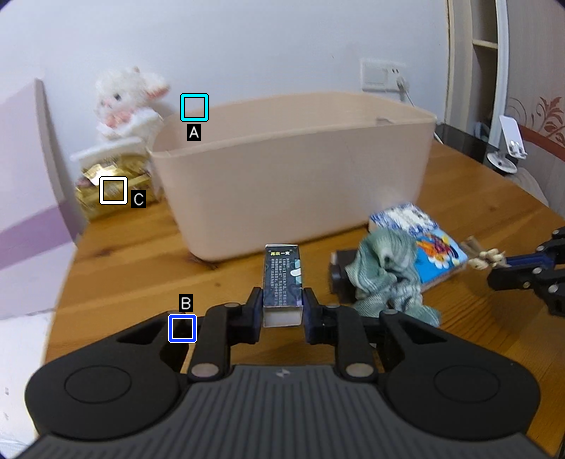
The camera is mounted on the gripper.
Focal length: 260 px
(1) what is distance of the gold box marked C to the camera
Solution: About 33.6 cm from the camera.
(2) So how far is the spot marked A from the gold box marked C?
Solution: 29.2 cm or so.
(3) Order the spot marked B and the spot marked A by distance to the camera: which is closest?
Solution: The spot marked B is in front.
